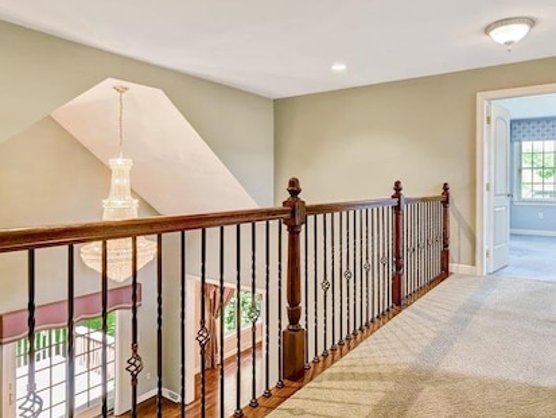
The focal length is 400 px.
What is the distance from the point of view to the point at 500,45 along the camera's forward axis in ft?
10.6

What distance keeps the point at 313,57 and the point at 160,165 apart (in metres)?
2.84

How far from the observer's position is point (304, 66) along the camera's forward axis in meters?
4.12

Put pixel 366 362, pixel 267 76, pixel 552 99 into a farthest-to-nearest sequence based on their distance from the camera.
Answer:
pixel 552 99 → pixel 267 76 → pixel 366 362

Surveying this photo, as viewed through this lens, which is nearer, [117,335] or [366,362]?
[366,362]

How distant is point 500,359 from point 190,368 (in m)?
5.84

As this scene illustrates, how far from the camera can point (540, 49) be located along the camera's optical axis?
333 centimetres

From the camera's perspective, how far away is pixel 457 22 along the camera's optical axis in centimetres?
283

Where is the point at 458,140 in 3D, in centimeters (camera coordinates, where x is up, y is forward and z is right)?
(75, 413, 200)

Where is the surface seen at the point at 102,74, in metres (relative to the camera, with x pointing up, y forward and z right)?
(1.23, 3.73, -1.57)

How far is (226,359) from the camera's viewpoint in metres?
8.38

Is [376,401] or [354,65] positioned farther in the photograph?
[354,65]

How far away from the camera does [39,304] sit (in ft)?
17.7

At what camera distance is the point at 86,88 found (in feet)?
12.0

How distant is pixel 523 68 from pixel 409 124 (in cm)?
130

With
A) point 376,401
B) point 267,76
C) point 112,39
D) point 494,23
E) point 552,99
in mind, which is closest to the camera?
point 376,401

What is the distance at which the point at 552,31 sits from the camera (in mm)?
2917

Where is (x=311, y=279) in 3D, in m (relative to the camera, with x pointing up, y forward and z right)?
(-0.92, 5.31, 0.47)

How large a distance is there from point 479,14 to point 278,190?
3724mm

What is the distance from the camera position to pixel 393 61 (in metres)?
3.83

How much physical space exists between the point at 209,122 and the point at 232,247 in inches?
87.6

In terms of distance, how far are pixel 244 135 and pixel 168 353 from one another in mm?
4041
